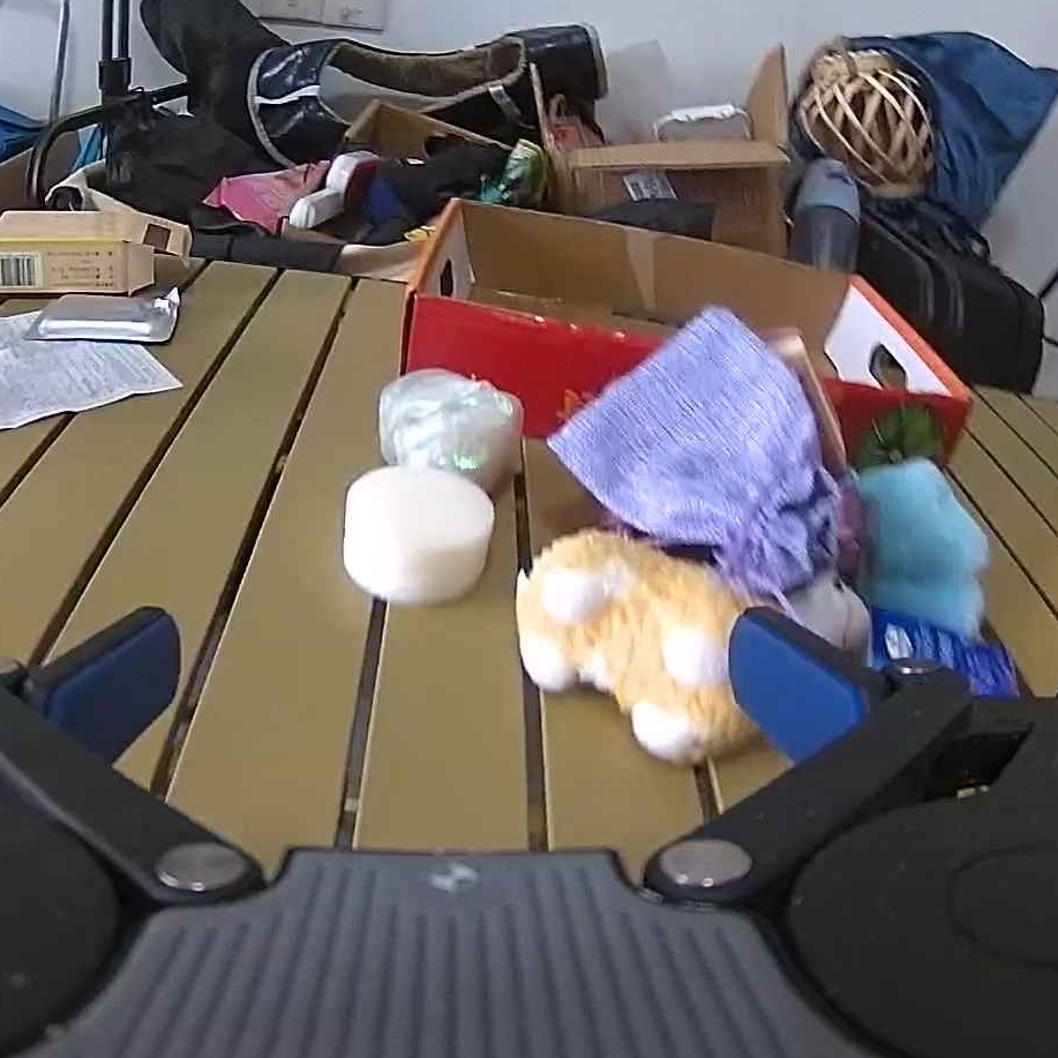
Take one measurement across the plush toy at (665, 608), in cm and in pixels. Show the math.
Physical size ≈ 5.5 cm
Endpoints: (614, 696), (694, 561)
Apparent size = √((694 − 614)² + (696 − 561)²) = 157 px
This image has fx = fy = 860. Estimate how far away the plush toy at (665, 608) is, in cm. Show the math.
Depth = focal length × physical size / apparent size = 860 × 5.5 / 157 = 30.1 cm
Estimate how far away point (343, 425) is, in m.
0.470
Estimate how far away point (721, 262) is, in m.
0.659
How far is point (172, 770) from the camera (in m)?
0.253
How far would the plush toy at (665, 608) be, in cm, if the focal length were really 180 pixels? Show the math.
Depth = focal length × physical size / apparent size = 180 × 5.5 / 157 = 6.3 cm
